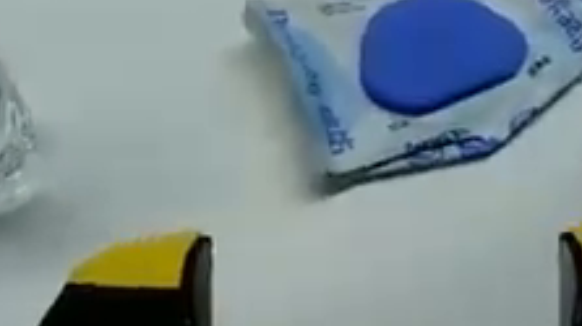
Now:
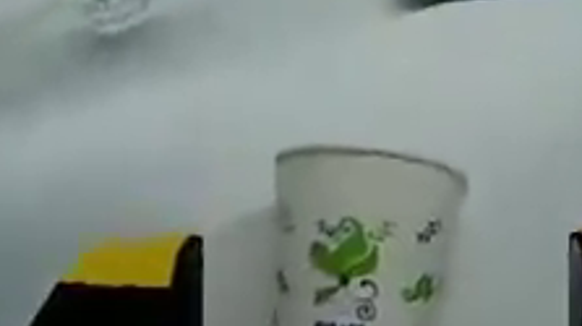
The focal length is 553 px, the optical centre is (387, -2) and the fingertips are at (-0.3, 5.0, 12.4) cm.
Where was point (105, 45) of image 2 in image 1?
out of view
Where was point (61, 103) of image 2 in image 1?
out of view
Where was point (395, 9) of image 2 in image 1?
[305, 193]
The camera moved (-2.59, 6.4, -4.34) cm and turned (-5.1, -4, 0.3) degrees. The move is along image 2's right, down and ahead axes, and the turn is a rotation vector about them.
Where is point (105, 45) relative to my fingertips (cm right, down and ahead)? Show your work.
In image 1: out of view, so can't triangulate
Depth ≈ 25.3 cm
Right of the camera ≈ -14.2 cm
Down from the camera ≈ 2.4 cm
From the fingertips = (right, down, depth) - fingertips = (-14.2, 2.4, 25.3) - (-0.3, 5.0, 12.4) = (-13.9, -2.6, 12.9) cm
Between the fingers? no
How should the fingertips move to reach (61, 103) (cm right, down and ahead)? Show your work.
In image 1: out of view, so can't triangulate
Depth ≈ 22.8 cm
Right of the camera ≈ -15.6 cm
Down from the camera ≈ 5.0 cm
From the fingertips = (right, down, depth) - fingertips = (-15.6, 5.0, 22.8) - (-0.3, 5.0, 12.4) = (-15.3, 0.0, 10.4) cm
Between the fingers? no
